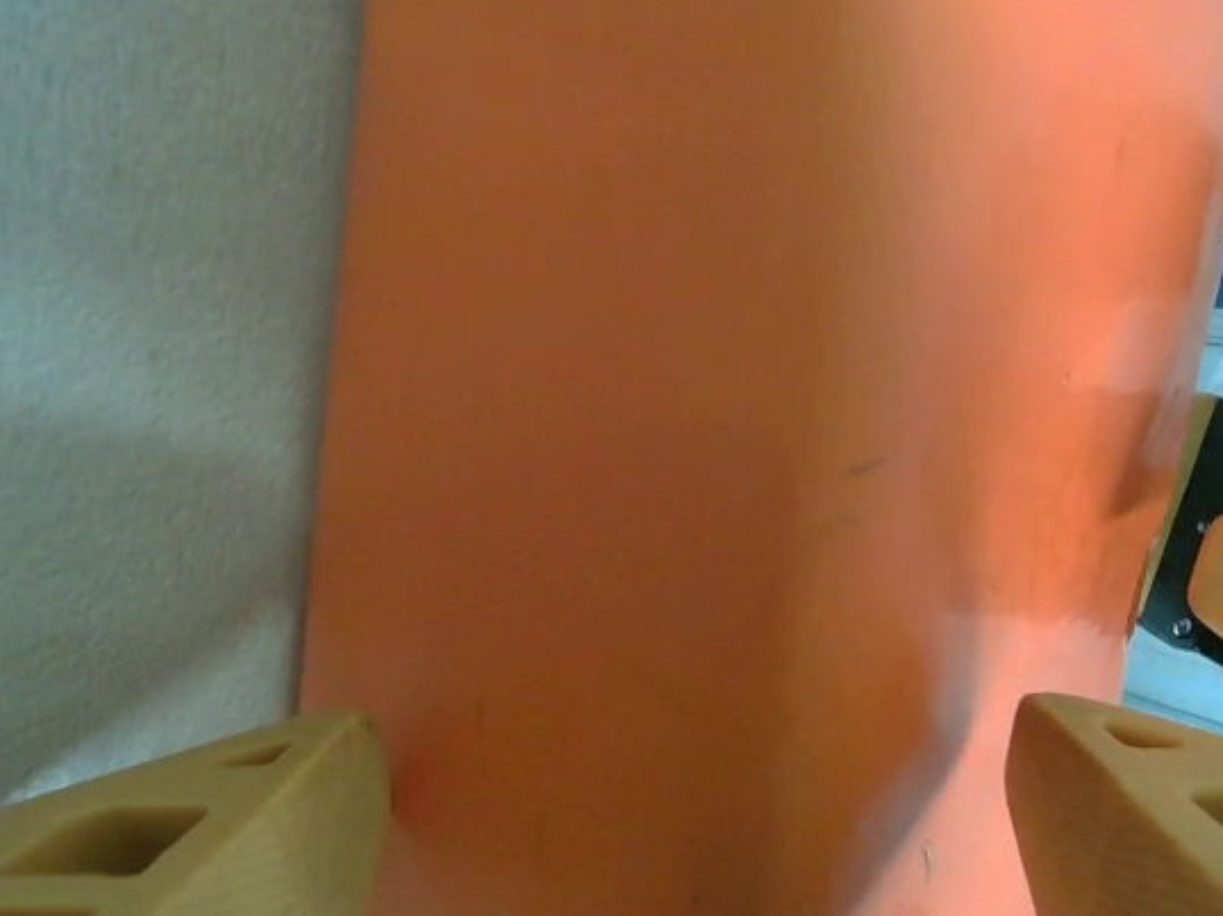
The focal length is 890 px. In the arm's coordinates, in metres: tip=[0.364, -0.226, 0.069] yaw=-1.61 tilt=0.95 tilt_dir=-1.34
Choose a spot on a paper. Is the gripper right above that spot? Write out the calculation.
Paper: pixel (739, 376)
Going straight down, the gripper lands at: (689, 738)
Offset right in the image ≈ -0.004 m
Offset up in the image ≈ 0.041 m
Image right, in the arm's axes = (cos(yaw), sin(yaw)) = (cos(-1.61), sin(-1.61)) = (-0.039, -0.999)
Image up, in the arm's axes = (-sin(yaw), cos(yaw)) = (0.999, -0.039)
Move = offset right · image right + offset up · image up = -0.004 · (-0.039, -0.999) + 0.041 · (0.999, -0.039) = (0.041, 0.002) m
Target = tip + move = (0.364, -0.226) + (0.041, 0.002) = (0.405, -0.224) m
Length of the move = √(0.041² + 0.002²) = 0.041 m
Lined up (within 0.02 m)? 0.041 ≥ 0.02, so no
